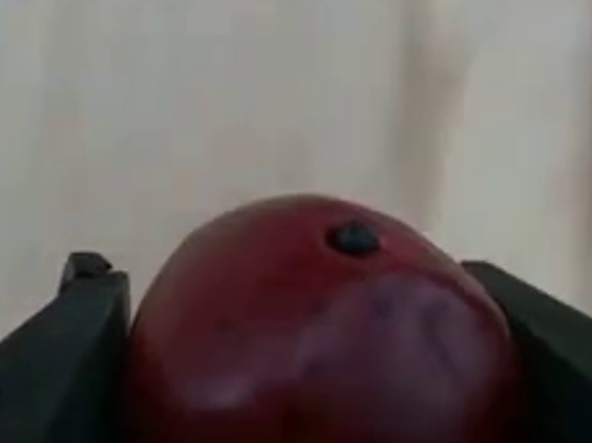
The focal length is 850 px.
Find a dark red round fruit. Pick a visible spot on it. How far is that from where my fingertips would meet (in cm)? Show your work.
Where the fingertips would meet: at (298, 294), depth ≈ 11.0 cm
Dark red round fruit: at (322, 384), depth ≈ 7.3 cm
Forward = object depth − fingertip depth = 7.3 − 11.0 = -3.7 cm
Right of the fingertips ≈ -0.1 cm
Down from the fingertips ≈ 0.1 cm
Total distance = √(forward² + right² + down²) = √((-3.7)² + (-0.1)² + 0.1²) = 3.7 cm
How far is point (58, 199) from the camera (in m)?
0.18
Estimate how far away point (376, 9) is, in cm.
19.1
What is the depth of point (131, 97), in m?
0.18
